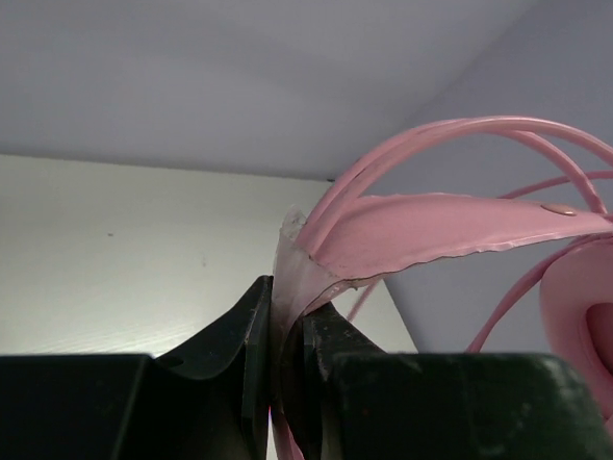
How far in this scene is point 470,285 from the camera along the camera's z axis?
0.831m

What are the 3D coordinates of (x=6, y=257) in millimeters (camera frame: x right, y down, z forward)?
(-362, 33, 484)

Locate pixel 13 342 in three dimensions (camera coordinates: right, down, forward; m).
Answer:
(-0.326, 0.125, 0.443)

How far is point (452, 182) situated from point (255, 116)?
431 mm

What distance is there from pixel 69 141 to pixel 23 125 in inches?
2.42

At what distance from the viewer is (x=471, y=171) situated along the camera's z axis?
2.700 ft

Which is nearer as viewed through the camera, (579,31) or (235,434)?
(235,434)

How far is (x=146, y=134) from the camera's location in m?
0.638

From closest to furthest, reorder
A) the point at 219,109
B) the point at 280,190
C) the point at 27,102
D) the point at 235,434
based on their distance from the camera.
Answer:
the point at 235,434, the point at 27,102, the point at 219,109, the point at 280,190

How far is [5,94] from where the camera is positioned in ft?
1.577

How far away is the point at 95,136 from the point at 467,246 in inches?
24.01

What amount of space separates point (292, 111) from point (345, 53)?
137 millimetres

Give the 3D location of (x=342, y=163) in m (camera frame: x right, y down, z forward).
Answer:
(0.088, -0.159, 0.993)

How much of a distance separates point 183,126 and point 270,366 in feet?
2.005

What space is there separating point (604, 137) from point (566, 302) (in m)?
0.634

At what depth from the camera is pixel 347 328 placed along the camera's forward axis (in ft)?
0.312

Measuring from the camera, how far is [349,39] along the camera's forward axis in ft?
2.070

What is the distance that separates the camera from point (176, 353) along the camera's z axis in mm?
81

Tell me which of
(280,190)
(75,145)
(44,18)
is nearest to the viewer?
(44,18)

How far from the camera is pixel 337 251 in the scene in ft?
0.403

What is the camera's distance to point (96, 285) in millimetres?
533

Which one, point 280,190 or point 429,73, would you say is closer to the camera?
point 429,73

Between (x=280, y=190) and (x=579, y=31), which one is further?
(x=280, y=190)
